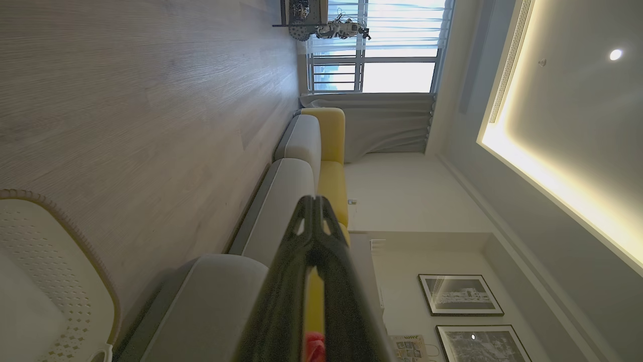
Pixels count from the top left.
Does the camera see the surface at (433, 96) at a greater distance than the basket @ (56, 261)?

yes

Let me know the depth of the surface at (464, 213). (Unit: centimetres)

Depth: 283.8 cm.

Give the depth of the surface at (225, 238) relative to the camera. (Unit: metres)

Roughly 1.162 m from the viewpoint.

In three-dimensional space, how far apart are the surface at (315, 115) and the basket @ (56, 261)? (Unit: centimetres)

I get 290.2 cm.

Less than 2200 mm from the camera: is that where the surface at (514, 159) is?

no

